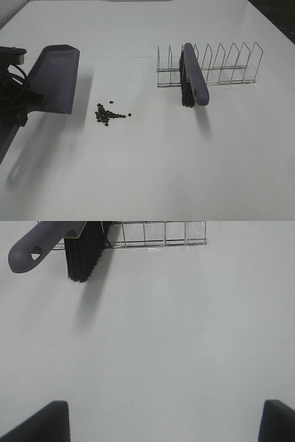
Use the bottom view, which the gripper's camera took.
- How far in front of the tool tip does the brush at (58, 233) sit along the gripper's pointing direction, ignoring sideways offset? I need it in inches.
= 12.9
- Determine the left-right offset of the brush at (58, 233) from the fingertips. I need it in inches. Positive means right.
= -5.1
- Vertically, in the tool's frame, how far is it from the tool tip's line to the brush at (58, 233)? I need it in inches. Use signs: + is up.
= 2.3
